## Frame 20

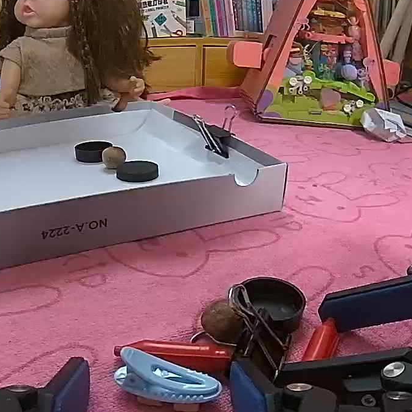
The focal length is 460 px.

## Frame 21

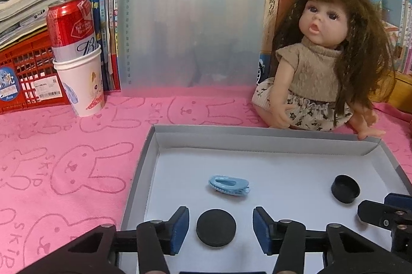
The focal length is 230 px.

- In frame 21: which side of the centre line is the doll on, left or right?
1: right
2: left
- 1
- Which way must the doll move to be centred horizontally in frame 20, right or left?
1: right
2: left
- 1
